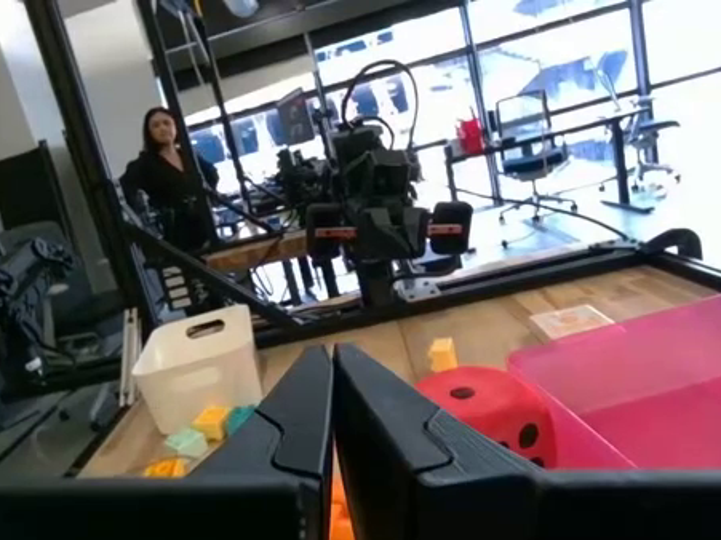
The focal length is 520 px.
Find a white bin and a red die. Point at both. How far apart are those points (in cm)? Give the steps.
White bin: pixel (194, 369), depth ≈ 56.7 cm
Red die: pixel (493, 401), depth ≈ 33.7 cm
Difference across the image ≈ 23.7 cm
Depth difference = 56.7 - 33.7 = 23.0 cm
Distance = sqrt(difference across the image^2 + depth difference^2) = sqrt(23.7^2 + 23.0^2) = 33.0 cm
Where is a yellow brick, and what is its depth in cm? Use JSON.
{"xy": [208, 424], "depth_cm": 54.5}
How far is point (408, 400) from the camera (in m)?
0.079
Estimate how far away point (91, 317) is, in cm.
264.1
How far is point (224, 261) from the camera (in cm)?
183.6
